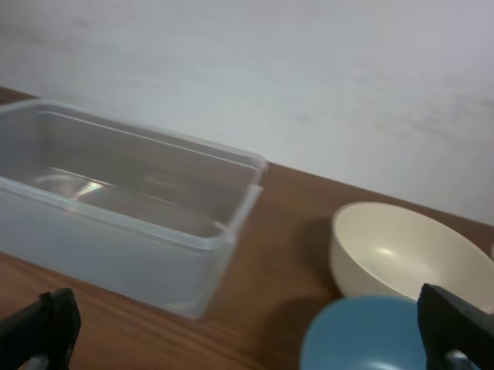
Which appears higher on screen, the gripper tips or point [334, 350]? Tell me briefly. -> In the photo, the gripper tips appear higher than point [334, 350].
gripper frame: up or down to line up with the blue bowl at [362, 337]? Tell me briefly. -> You'd move down.
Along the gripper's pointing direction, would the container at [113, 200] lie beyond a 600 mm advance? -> no
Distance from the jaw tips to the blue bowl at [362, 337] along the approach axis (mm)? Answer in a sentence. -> Depth-wise, along the approach, the blue bowl at [362, 337] lies in front of the fingers by 125 mm.
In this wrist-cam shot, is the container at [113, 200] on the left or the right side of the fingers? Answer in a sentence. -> To grasp the container at [113, 200], the jaws have to slide left.
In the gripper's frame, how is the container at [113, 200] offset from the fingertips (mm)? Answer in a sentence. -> Shift 170 mm to the left, 133 mm down and 320 mm forward.
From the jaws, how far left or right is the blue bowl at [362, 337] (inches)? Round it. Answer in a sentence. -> Compared with the fingertips, the blue bowl at [362, 337] sits off to the side by 4 in to the right.
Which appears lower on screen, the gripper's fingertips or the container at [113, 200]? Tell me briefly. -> The gripper's fingertips are lower in the picture.
